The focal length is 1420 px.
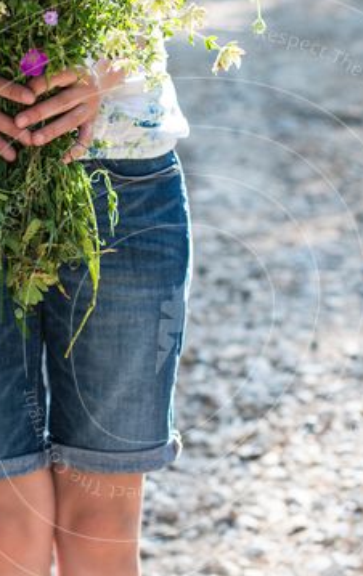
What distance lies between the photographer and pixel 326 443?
4.52 metres

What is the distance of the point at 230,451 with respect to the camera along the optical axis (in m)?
4.48

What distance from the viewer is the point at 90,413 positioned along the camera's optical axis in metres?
2.40

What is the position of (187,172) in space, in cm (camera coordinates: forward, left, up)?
(735, -3, 59)

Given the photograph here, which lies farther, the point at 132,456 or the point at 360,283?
the point at 360,283

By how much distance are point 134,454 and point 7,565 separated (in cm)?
30

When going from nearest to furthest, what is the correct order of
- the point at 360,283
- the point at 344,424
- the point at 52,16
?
the point at 52,16 → the point at 344,424 → the point at 360,283

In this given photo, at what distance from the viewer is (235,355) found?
5.16 meters

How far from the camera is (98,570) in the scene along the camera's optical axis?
251cm

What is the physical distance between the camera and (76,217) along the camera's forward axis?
7.30 ft

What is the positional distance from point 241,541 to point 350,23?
9947 mm

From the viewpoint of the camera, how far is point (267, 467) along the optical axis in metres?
4.37

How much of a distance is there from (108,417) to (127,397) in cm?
5

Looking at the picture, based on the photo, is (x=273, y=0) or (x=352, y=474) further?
(x=273, y=0)

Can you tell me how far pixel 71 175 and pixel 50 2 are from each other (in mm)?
280

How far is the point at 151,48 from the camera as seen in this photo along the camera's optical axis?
220 centimetres

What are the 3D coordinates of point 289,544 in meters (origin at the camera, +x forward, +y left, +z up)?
(3.90, -0.30, -0.71)

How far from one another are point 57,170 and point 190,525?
2043 mm

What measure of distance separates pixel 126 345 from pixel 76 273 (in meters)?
0.15

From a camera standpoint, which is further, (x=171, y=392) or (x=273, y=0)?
(x=273, y=0)

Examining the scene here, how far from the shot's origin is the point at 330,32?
12.3 meters

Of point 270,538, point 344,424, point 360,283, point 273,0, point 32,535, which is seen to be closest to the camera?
point 32,535

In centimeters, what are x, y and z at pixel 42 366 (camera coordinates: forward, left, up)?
(258, 25, -14)
